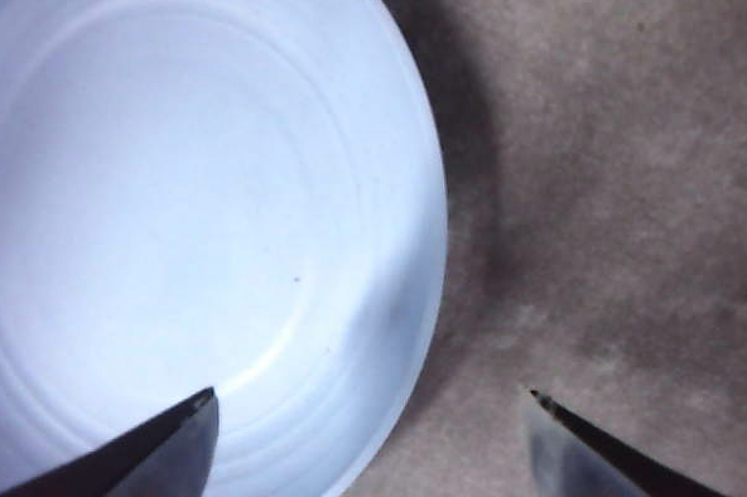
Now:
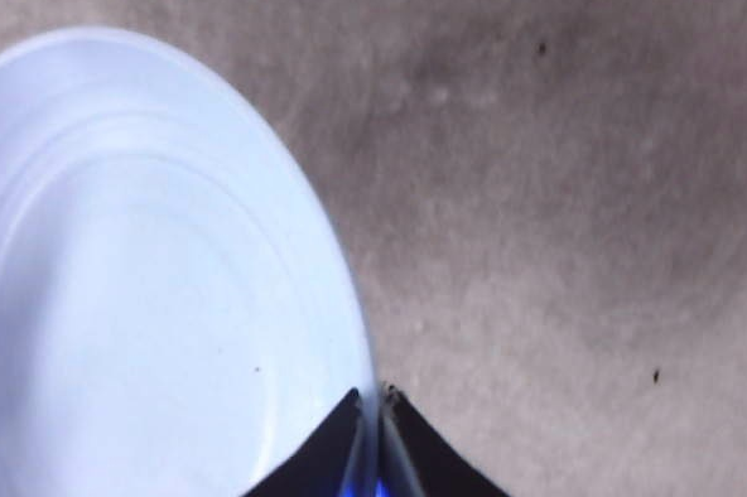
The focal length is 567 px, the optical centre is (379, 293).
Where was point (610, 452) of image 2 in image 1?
out of view
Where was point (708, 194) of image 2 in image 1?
out of view
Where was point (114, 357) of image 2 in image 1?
out of view
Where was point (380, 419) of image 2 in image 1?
on the gripper
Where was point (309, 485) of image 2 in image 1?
on the gripper
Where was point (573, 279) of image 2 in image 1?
out of view
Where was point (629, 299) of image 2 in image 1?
out of view
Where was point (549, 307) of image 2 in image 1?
out of view
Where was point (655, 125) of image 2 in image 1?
out of view
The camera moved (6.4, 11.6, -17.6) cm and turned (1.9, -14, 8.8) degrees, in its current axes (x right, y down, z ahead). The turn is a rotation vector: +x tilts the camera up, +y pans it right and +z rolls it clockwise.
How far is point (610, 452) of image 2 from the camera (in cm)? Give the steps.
Match in image 1: out of view, so can't triangulate
Estimated depth ≈ 28.6 cm
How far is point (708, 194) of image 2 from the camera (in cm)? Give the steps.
Match in image 1: out of view, so can't triangulate
Estimated depth ≈ 25.3 cm
